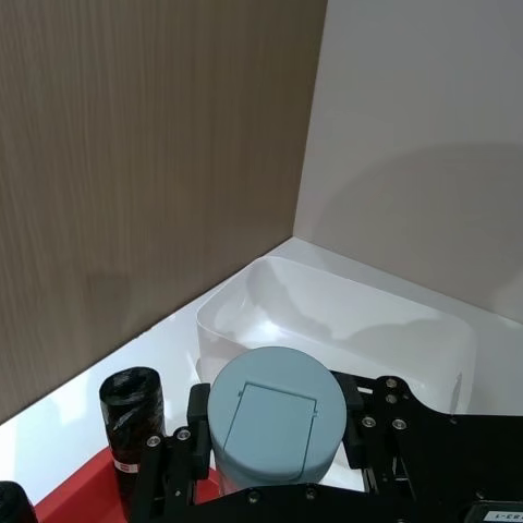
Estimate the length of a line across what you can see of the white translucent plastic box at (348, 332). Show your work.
Physical size: about 32.7 cm
Opposite edges: (197, 313), (475, 349)
Size in the image = sqrt((475 - 197)^2 + (349 - 313)^2) = 280 px
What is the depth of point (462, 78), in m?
0.656
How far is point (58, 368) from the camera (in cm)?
52.2
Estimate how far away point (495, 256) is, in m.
0.723
